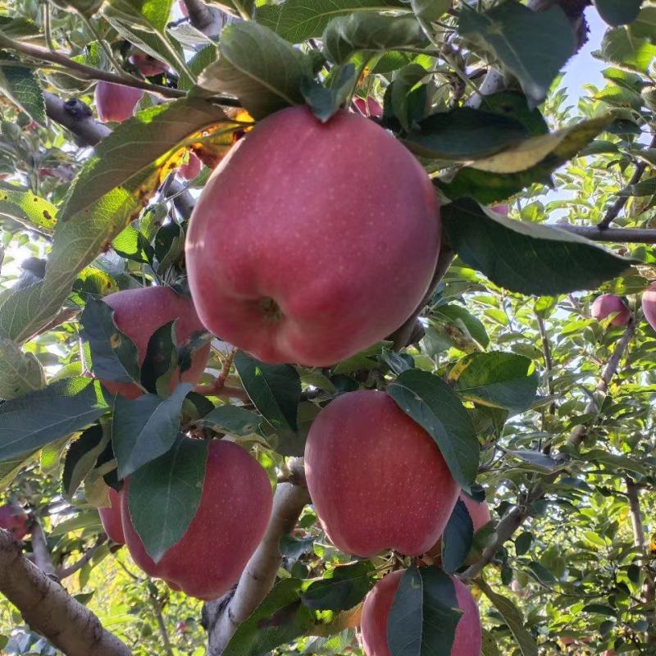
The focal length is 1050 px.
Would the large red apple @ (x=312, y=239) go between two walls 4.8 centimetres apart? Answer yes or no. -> No.
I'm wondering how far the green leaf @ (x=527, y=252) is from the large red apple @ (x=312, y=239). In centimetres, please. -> About 7.5 centimetres apart.
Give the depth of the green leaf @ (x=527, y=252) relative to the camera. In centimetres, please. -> I'd say 35.7 centimetres.
